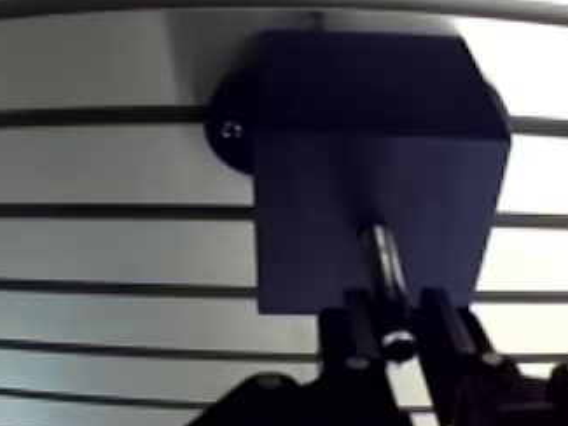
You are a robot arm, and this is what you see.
Input: Please tell me the depth of the spot at [357, 102] as seen from the camera. Tell me briefly.
Output: Around 0.197 metres.
Input: What's the depth of the spot at [55, 257] in this frame? Tell me briefly.
Output: Looks like 0.314 metres.
Input: Which is farther out, the spot at [212, 37] or the spot at [324, 81]? Answer in a sentence.
Output: My answer is the spot at [212, 37].
